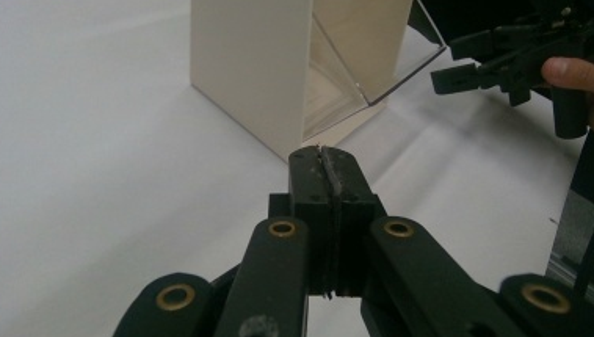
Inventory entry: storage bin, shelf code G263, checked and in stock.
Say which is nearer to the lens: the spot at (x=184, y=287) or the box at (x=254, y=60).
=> spot at (x=184, y=287)
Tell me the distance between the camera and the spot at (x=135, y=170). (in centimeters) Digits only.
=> 22
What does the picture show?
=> A closed black gripper points at a cream-coloured box with a clear panel on a white surface, with another black gripper and part of a hand at the right.
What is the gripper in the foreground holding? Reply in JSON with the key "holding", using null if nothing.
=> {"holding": null}
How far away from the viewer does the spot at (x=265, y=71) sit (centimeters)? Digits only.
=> 22
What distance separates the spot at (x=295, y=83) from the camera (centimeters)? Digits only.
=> 21
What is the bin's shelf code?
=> G263
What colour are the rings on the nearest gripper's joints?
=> They are a brassy gold colour.
